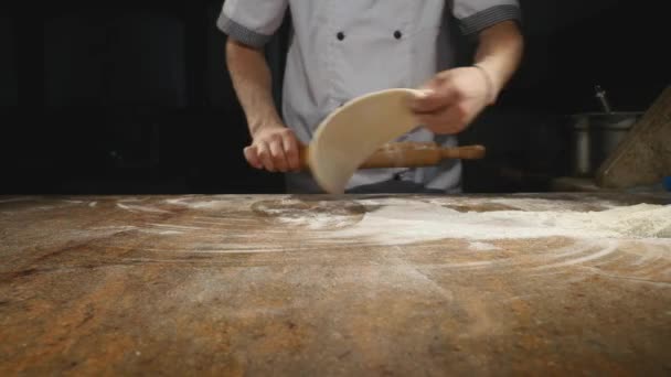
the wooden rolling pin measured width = 0.05 m
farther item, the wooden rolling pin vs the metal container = the metal container
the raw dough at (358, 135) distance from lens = 1.20 m
